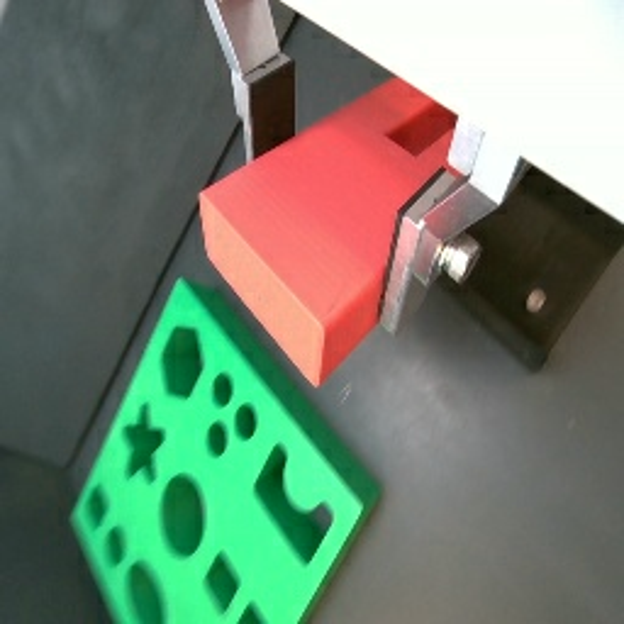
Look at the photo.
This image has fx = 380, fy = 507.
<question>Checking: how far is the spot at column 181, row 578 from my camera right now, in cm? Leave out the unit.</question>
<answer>33.0</answer>
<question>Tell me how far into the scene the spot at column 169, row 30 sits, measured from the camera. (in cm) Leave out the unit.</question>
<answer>36.8</answer>
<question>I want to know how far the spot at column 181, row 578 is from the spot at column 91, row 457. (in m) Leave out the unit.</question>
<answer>0.215</answer>
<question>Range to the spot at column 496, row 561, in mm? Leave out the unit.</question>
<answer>268</answer>
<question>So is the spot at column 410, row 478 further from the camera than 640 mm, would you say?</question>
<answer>No.</answer>
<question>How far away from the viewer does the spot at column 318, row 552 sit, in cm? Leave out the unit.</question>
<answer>27.7</answer>
